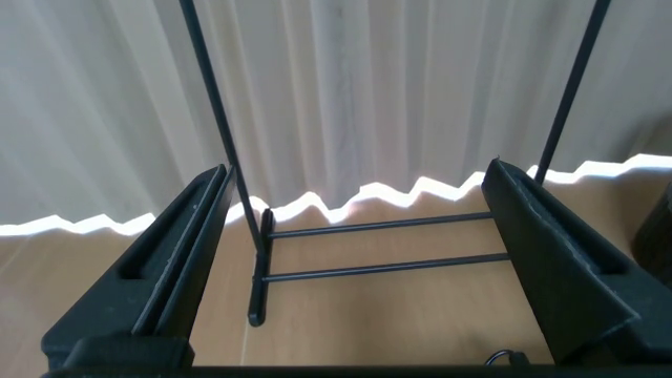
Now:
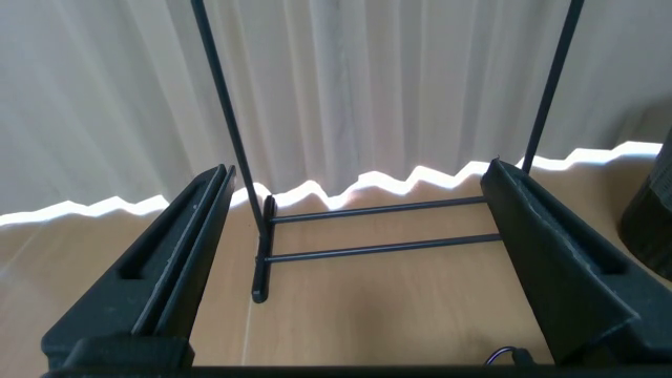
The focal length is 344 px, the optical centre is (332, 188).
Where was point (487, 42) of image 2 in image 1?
[497, 51]
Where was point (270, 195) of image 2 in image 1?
[268, 209]
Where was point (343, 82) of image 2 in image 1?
[345, 93]
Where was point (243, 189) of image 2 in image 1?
[238, 204]
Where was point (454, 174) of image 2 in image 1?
[458, 186]
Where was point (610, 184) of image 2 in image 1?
[622, 199]
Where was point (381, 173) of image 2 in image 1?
[383, 185]
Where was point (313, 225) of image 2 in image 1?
[313, 241]
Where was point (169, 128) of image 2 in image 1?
[161, 140]
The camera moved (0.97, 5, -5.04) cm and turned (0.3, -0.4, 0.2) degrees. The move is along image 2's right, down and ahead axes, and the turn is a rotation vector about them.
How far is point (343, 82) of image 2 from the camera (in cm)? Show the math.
In image 1: (345, 93)
Lens distortion: small
With the camera's turn undone = (345, 93) rotated by (-0.3, 0.4, -0.2) degrees = (347, 95)
Shift in y = 95 - 82 = 13 px
Pixels from centre = 95 - 188 = -93 px
Depth = (focal length * move down - pixels from centre * move ahead) / shift = (344 * 5 - (-93) * (-5.04)) / 13 = (1720 - 468.72) / 13 = 1251.28 / 13 = 96.3 cm
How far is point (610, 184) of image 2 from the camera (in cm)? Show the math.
In image 1: (622, 199)
Lens distortion: small
With the camera's turn undone = (622, 199) rotated by (-0.3, 0.4, -0.2) degrees = (626, 200)
Shift in x = 626 - 610 = 16 px
Pixels from centre = 626 - 332 = 294 px
Depth = (focal length * move right - pixels from centre * move ahead) / shift = (344 * 0.97 - 294 * (-5.04)) / 16 = (333.68 - (-1481.76)) / 16 = 1815.44 / 16 = 113.5 cm
